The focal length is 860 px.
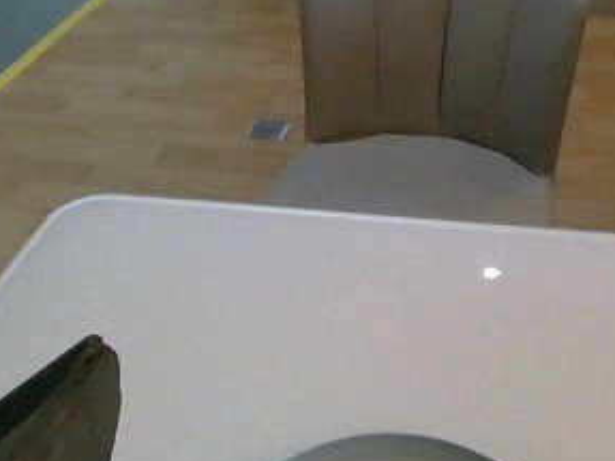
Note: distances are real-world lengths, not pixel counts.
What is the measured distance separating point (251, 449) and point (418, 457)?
0.107 metres

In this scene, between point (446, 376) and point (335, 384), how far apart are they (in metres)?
0.079

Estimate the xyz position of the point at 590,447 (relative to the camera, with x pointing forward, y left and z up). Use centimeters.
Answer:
(53.7, -18.1, -13.8)

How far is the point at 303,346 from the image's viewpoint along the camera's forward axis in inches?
25.31

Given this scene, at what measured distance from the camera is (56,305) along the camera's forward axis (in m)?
0.696

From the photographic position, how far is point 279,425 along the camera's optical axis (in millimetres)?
568

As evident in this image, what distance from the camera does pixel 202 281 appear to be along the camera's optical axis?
2.355ft

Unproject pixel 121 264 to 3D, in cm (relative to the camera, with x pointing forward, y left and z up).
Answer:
(74.1, 15.6, -2.8)

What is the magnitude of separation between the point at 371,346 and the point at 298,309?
0.073 m

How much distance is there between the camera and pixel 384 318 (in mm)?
668

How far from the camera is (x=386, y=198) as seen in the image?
1269 millimetres

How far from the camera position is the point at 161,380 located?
24.25 inches

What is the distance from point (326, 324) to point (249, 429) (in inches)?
4.96

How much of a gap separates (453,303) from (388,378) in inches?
4.16

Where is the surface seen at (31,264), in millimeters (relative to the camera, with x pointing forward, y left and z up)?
(745, 231, -28)

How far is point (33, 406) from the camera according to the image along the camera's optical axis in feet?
0.283

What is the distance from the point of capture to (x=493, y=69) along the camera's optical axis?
1.236 meters
